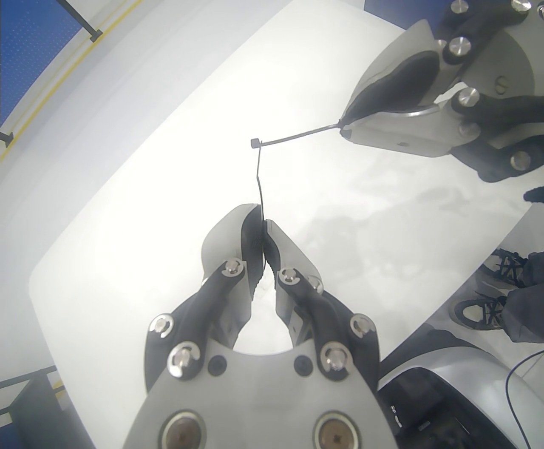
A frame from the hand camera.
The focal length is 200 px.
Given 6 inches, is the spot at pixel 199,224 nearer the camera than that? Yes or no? no
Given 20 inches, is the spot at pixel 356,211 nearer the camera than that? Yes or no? yes
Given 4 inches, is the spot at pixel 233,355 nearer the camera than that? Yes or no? yes
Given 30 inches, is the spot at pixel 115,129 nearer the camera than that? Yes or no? no
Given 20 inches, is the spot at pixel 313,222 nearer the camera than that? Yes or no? yes
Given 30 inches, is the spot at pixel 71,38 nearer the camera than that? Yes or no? no
